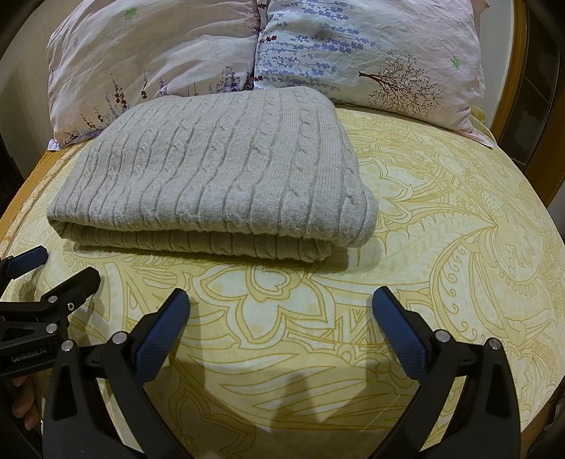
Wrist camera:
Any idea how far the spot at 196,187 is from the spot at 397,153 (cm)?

21.2

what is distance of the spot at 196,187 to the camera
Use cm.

10.8

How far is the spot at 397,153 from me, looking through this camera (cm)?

21.2

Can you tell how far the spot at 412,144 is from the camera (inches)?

9.1

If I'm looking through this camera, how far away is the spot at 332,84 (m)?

0.253

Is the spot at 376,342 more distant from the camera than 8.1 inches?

Nope.

